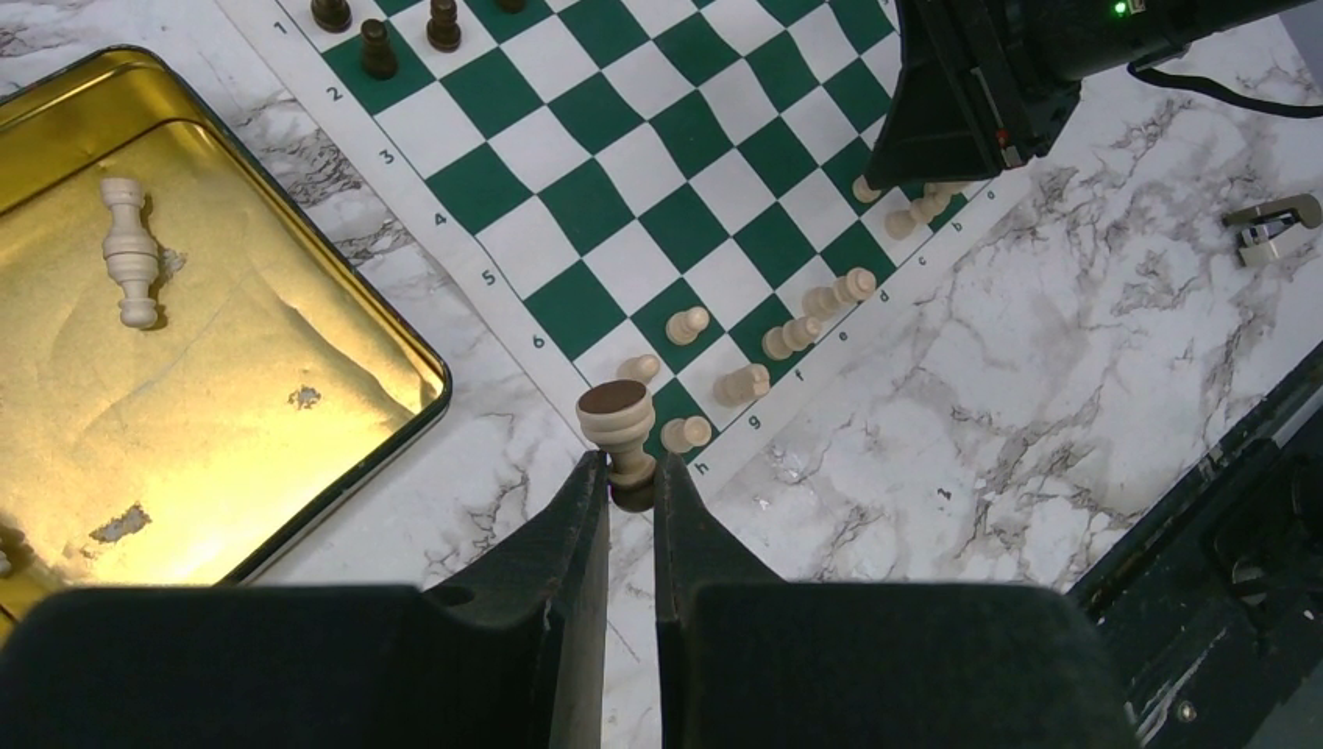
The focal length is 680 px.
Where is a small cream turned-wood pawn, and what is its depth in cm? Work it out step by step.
Pixel: (125, 245)
Endpoints: (127, 179), (134, 327)
Size in pixels = sqrt((134 - 127)^2 + (327 - 179)^2) = 148 px
True size ≈ 5.9 cm
Distance from the camera = focal length * true size / size in pixels = 680 * 5.9 / 148 = 27.1 cm
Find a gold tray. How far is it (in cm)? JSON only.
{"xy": [195, 429], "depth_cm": 26.9}
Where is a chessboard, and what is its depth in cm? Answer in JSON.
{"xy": [613, 156], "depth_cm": 34.5}
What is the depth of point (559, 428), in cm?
31.6
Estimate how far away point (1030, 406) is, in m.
0.41
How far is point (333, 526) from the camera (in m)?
0.28
